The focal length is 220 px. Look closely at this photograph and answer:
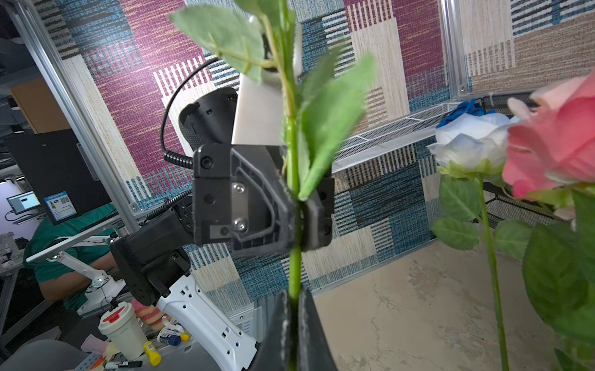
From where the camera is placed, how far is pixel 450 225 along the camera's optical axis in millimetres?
250

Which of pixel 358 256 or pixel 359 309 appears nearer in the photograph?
pixel 359 309

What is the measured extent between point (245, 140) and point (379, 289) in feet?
2.099

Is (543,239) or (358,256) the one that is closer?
(543,239)

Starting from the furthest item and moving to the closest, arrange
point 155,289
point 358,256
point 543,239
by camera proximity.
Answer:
point 358,256 > point 155,289 > point 543,239

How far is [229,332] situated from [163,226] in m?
0.243

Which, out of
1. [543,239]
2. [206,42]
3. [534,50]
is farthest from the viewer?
[534,50]

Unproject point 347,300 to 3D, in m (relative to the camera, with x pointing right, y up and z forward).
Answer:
(0.142, -0.309, 0.652)

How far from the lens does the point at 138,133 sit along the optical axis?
57.8 centimetres

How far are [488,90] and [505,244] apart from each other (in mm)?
605

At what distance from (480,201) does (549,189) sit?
8.9 centimetres

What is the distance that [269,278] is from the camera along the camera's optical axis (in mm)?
757

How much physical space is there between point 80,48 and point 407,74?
86.0 centimetres

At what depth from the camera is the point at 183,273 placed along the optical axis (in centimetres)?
40.9

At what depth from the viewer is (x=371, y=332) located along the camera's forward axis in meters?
0.550

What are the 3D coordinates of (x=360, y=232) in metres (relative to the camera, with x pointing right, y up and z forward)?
(0.215, -0.151, 0.772)

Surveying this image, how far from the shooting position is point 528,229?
7.85 inches

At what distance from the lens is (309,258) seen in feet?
2.505

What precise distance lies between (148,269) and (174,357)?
18.23 inches

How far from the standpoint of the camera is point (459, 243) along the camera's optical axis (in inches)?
9.49

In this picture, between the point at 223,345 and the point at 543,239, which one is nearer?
the point at 543,239

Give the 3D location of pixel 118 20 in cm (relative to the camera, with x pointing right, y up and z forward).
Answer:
(-42.8, 37.1, 51.1)

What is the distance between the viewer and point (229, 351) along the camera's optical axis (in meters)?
0.402
